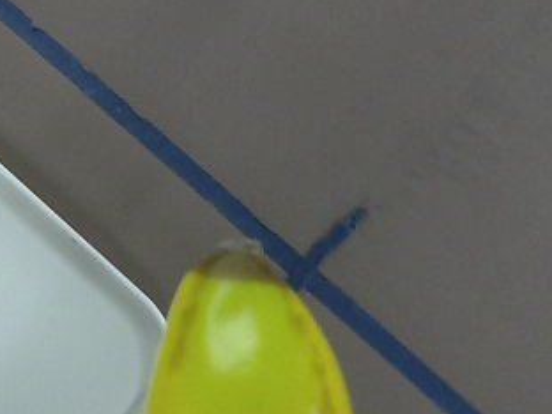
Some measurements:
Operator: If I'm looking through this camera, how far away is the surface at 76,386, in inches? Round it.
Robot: Around 14 inches.
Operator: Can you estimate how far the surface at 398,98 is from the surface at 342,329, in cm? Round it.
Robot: Around 11 centimeters.
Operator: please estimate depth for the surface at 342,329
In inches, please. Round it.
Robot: Around 14 inches.
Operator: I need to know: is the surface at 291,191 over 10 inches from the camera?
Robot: Yes.
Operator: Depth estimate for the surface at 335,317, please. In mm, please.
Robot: Around 368 millimeters.
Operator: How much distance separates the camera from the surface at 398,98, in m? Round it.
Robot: Around 0.38 meters.
